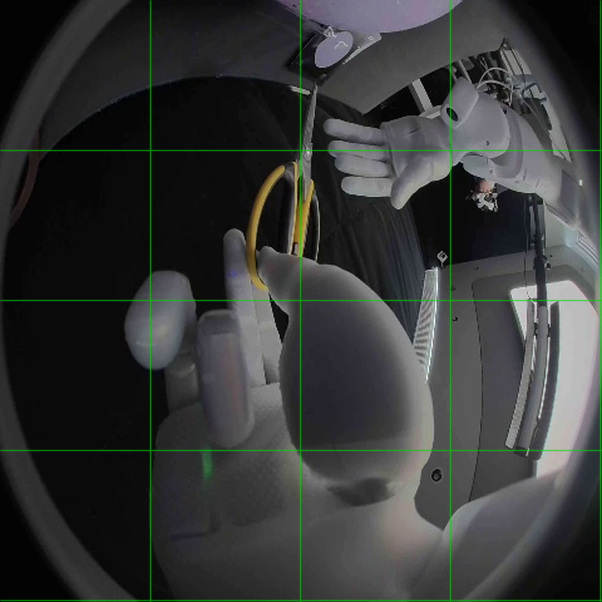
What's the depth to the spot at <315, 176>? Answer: The distance from the camera to the spot at <315, 176> comes out to 706 millimetres.
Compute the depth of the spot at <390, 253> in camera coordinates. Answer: The distance from the camera to the spot at <390, 253> is 1236 millimetres.
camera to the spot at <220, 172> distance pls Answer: As far as I can tell, the spot at <220, 172> is 435 millimetres from the camera.
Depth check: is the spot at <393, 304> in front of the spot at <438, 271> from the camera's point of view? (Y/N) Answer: Y
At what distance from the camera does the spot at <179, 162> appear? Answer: From the viewpoint of this photo, the spot at <179, 162> is 354 millimetres away.
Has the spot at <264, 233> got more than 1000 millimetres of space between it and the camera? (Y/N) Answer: N
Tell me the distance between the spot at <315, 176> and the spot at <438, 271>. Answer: The spot at <438, 271> lies at a distance from the spot at <315, 176> of about 2517 millimetres.
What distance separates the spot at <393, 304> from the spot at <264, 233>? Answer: The distance from the spot at <393, 304> to the spot at <264, 233> is 1130 millimetres.
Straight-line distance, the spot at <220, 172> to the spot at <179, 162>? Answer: Going straight from the spot at <220, 172> to the spot at <179, 162> covers 127 millimetres.
